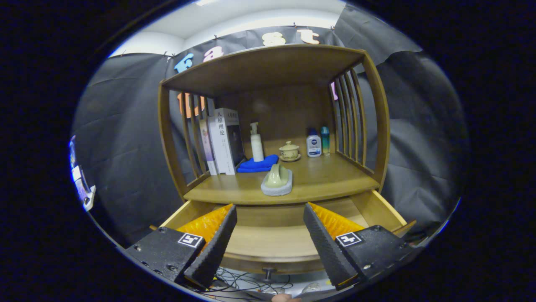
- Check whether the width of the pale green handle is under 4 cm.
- no
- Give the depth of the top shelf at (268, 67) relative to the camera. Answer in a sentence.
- The depth is 32.3 cm.
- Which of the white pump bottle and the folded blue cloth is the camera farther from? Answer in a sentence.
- The white pump bottle is further away.
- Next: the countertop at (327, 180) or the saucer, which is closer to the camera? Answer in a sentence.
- The nearer one is the countertop.
